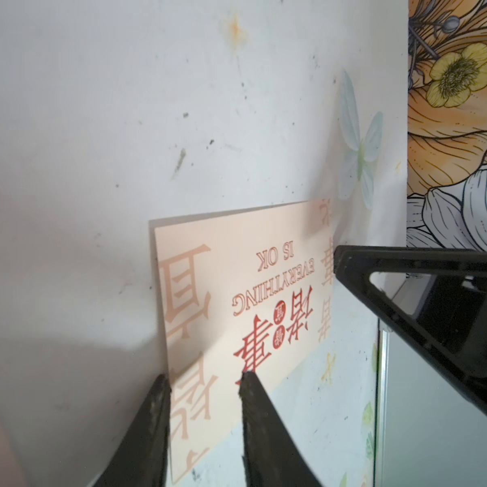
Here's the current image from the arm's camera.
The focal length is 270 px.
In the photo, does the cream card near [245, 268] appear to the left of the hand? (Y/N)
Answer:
N
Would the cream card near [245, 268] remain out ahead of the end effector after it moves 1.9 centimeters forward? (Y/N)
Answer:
Y
